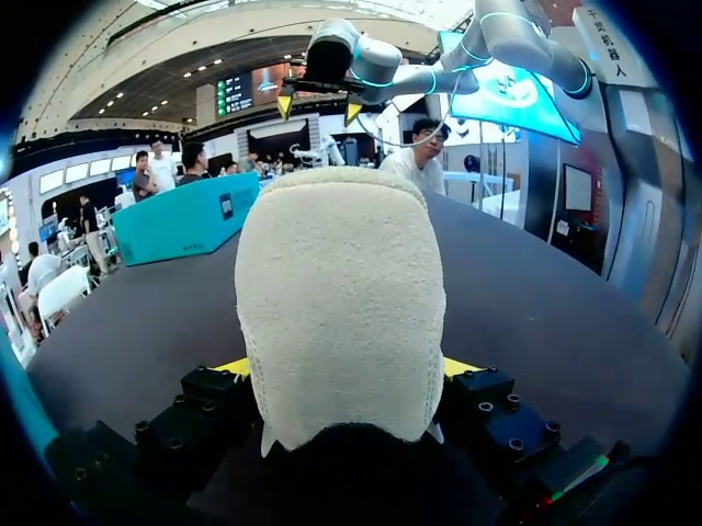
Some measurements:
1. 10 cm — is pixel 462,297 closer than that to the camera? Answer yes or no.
no
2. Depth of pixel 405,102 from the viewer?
The depth is 474.1 cm.
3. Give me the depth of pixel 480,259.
It's about 28.4 cm away.
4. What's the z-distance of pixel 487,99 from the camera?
Close to 91.1 cm.
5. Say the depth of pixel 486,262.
The depth is 27.5 cm.
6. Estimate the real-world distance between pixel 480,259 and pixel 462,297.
Looks like 11.2 cm.
